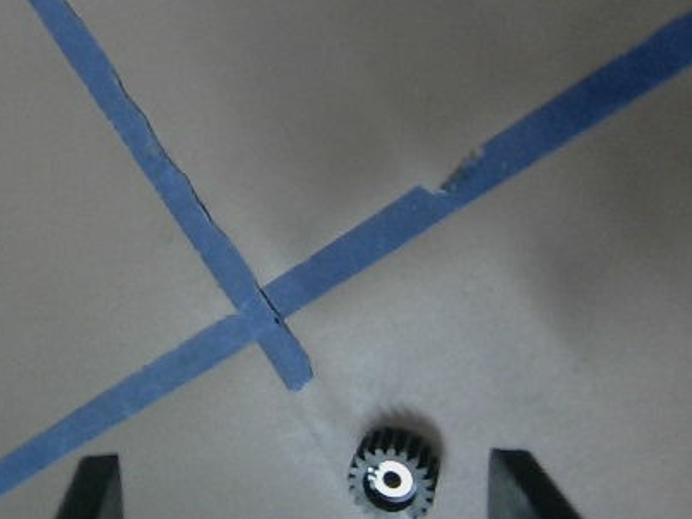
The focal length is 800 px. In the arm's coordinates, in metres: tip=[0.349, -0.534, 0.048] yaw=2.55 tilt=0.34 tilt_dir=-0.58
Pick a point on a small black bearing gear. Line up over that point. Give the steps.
Small black bearing gear: pixel (394, 466)
Going straight down, the gripper lands at: (353, 398)
Error right in the image ≈ 0.011 m
Error up in the image ≈ -0.015 m
Image right, in the arm's axes = (cos(yaw), sin(yaw)) = (cos(2.55), sin(2.55)) = (-0.830, 0.558)
Image up, in the arm's axes = (-sin(yaw), cos(yaw)) = (-0.558, -0.830)
Move = error right × image right + error up × image up = 0.011 × (-0.830, 0.558) + (-0.015) × (-0.558, -0.830) = (-0.001, 0.019) m
New position = tip + move = (0.349, -0.534) + (-0.001, 0.019) = (0.348, -0.515) m
Length of the move = √((-0.001)² + 0.019²) = 0.019 m
Already lined up (within 0.02 m)? 0.019 < 0.02, so yes
